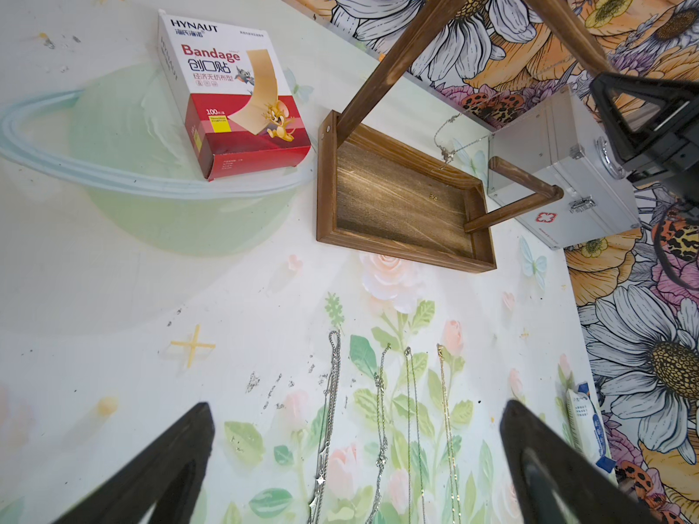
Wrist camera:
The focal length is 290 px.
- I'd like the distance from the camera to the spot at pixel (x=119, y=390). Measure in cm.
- Somewhere near 22.7 cm.
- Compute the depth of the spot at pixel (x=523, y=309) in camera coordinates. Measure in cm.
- 54.5 cm from the camera.
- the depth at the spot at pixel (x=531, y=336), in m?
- Roughly 0.538 m from the viewpoint.
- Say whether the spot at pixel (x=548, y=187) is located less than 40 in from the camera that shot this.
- Yes.
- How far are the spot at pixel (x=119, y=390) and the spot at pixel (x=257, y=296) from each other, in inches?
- That's roughly 4.7 in.
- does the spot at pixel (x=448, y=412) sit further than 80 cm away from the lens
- No.
